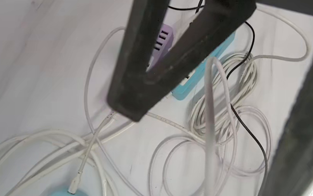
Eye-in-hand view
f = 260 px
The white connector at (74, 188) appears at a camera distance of 0.402 m.
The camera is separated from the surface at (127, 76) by 0.092 m.
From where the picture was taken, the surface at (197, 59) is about 0.112 m away.
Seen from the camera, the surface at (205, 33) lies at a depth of 0.110 m.
